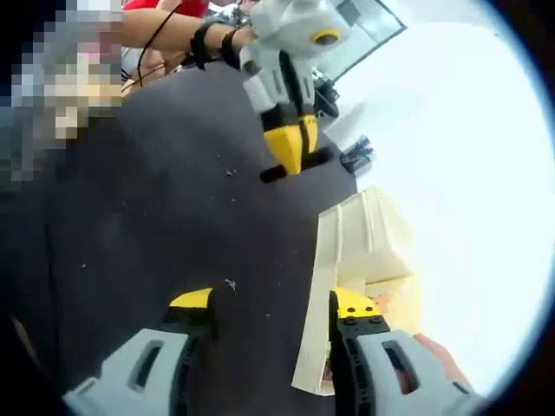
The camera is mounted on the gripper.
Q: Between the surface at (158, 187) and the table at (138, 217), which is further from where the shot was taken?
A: the surface at (158, 187)
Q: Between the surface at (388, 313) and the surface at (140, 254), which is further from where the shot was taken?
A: the surface at (388, 313)
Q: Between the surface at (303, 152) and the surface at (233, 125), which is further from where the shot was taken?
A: the surface at (233, 125)
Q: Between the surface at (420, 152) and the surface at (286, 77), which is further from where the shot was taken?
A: the surface at (420, 152)
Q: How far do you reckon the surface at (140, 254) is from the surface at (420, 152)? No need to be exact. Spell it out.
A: seventy-three centimetres
